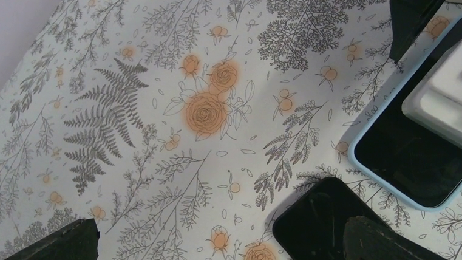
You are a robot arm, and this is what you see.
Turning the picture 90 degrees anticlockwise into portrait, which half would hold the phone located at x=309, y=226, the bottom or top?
top

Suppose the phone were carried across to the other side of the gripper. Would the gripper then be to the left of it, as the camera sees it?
no

